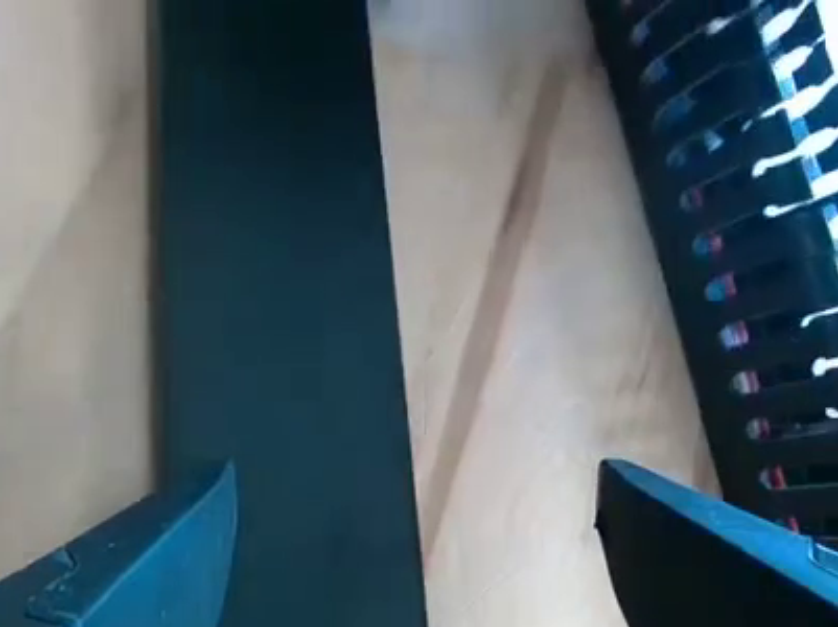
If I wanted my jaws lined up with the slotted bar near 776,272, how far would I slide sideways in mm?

right: 108 millimetres

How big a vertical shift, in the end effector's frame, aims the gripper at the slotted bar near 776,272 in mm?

up: 17 millimetres

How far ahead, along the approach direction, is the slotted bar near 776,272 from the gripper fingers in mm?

94 millimetres

